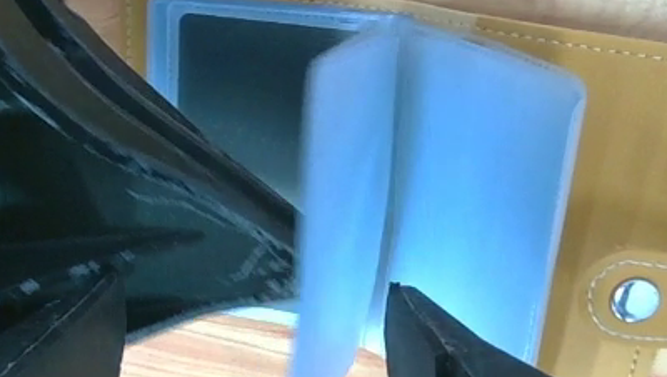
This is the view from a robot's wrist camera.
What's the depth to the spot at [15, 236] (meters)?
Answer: 0.133 meters
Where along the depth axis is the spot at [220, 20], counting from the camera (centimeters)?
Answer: 19.0 centimeters
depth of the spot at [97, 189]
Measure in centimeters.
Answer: 13.4 centimeters
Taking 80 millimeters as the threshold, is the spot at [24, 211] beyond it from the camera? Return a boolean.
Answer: true
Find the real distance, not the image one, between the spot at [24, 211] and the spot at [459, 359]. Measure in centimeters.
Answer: 8.4 centimeters
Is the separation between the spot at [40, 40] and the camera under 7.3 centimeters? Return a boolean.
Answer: false
